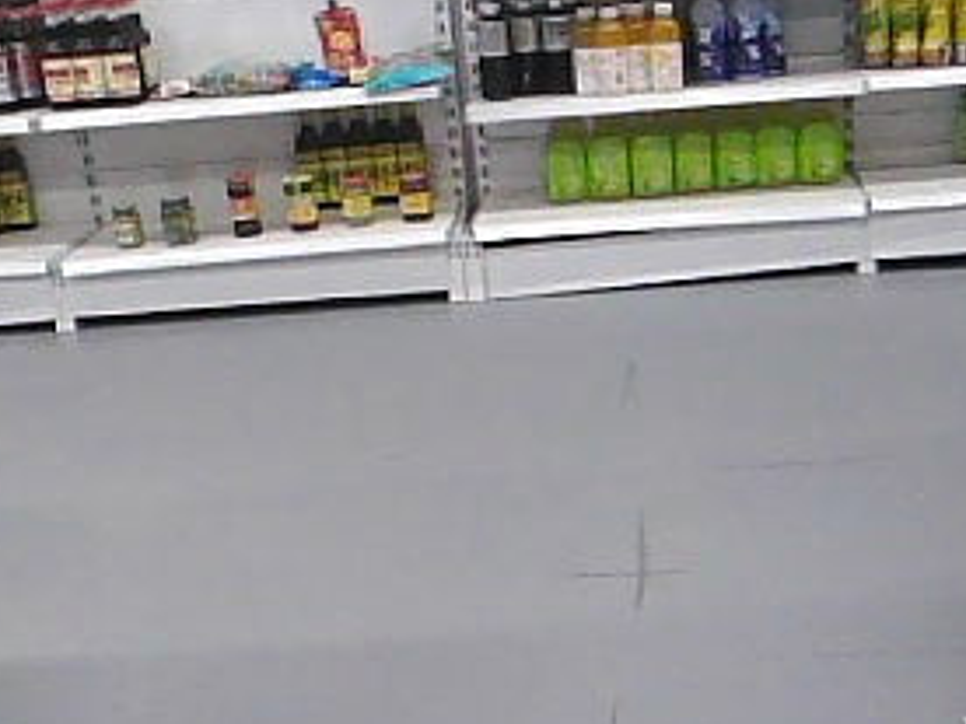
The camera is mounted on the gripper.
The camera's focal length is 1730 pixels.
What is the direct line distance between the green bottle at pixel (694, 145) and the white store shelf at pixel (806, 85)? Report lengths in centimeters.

29.8

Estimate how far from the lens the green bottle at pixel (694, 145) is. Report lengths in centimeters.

400.3

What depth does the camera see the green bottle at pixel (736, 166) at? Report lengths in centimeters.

402.1

